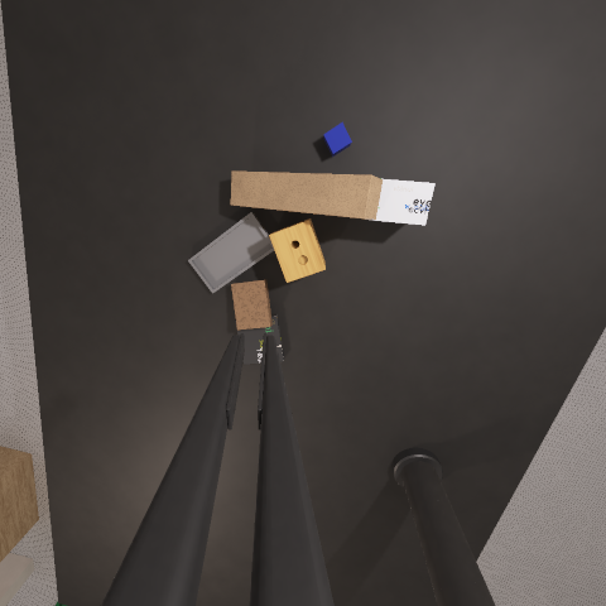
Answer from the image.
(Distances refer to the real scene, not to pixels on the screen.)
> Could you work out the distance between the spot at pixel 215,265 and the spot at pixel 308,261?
About 0.177 meters
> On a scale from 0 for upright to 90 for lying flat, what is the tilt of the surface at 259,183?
About 64 deg
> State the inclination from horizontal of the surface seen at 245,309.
About 12 deg
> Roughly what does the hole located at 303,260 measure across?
About 0.014 meters
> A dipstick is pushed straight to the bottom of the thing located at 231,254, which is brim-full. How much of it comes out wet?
About 0.008 meters
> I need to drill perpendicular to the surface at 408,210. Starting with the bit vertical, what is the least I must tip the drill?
About 0 deg
